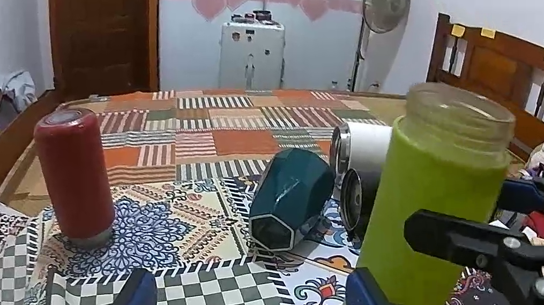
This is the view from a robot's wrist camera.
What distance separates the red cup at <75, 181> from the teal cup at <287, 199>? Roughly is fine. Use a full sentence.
The segment joining the red cup at <75, 181> and the teal cup at <287, 199> has a length of 0.18 m.
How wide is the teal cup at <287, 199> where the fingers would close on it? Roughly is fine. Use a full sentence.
The teal cup at <287, 199> measures 0.06 m across.
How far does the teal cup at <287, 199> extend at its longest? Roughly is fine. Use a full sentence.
Taking its longest dimension, the teal cup at <287, 199> measures about 0.10 m.
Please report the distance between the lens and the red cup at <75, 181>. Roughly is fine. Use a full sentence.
The picture puts the red cup at <75, 181> at a depth of 0.24 m.
